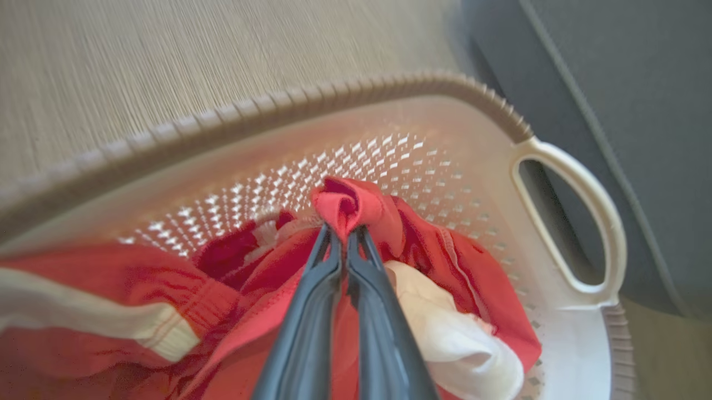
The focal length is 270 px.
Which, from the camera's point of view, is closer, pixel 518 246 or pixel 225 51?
pixel 518 246

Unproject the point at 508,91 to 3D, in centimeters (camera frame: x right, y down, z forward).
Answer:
(21.1, -13.4, 36.1)

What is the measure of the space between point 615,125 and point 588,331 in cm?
23.2

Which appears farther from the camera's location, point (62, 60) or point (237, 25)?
point (237, 25)

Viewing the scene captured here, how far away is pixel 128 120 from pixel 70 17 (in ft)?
0.36

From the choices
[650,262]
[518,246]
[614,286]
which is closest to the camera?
[614,286]

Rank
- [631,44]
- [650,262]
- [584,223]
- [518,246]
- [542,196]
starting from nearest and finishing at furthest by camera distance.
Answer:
[518,246] → [631,44] → [650,262] → [584,223] → [542,196]

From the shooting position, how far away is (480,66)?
18.59 inches

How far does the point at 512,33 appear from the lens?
324mm

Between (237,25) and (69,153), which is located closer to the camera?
(69,153)

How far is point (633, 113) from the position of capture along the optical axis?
0.853 ft

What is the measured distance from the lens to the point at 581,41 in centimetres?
27.2

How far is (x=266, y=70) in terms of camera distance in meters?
0.29

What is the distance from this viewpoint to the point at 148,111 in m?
0.23

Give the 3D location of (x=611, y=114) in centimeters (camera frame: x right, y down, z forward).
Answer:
(27.4, -8.0, 27.5)

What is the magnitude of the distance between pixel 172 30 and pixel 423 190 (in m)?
0.28

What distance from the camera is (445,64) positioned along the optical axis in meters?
0.43

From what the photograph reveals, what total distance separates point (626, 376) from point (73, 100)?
42.9 centimetres

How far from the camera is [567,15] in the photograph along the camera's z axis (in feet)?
0.90

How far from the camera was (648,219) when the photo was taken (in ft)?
0.91

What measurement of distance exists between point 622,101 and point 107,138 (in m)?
0.48

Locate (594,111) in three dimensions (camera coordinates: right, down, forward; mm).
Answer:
(264, -86, 285)

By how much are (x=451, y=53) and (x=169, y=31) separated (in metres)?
0.40
